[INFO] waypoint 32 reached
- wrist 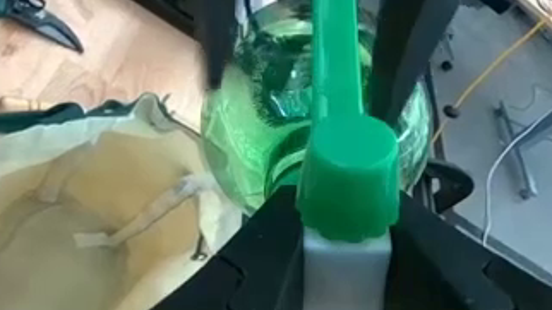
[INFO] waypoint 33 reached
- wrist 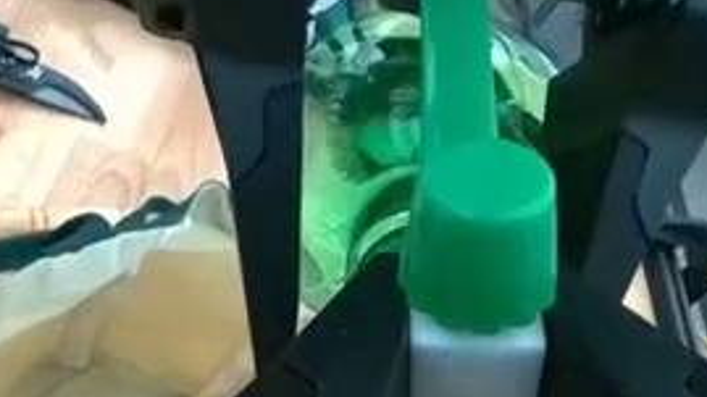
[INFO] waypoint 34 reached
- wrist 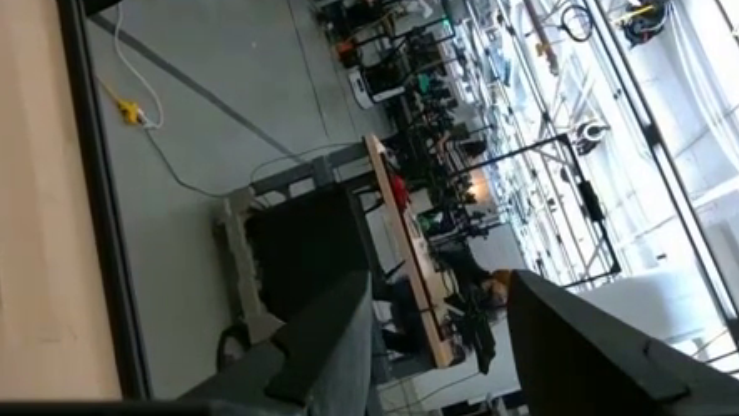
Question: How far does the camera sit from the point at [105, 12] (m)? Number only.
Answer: 2.350

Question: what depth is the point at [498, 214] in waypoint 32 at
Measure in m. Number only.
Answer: 2.716

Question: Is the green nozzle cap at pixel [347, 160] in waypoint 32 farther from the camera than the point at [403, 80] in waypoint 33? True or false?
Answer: false

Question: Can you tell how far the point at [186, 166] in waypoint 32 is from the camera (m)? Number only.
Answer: 0.363

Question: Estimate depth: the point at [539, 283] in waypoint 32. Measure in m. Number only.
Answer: 0.067

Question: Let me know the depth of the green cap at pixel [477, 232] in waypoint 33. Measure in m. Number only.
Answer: 0.082

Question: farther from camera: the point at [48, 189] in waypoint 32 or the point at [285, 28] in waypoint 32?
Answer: point at [48, 189] in waypoint 32

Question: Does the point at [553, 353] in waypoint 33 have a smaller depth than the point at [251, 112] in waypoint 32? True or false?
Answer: true

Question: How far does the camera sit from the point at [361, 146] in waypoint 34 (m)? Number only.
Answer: 2.975

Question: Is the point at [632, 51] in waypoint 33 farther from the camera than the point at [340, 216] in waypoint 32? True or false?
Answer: true

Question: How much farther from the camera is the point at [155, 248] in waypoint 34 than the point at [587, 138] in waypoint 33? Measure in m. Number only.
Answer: 1.987

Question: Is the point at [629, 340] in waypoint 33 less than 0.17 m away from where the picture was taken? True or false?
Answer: true

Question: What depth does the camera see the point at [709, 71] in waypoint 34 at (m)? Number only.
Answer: 3.402

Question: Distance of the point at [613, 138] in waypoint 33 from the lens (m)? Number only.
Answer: 0.146

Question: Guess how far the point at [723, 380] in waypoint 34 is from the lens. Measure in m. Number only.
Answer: 0.061

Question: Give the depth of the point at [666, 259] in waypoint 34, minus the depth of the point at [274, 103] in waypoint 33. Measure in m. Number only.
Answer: 4.080

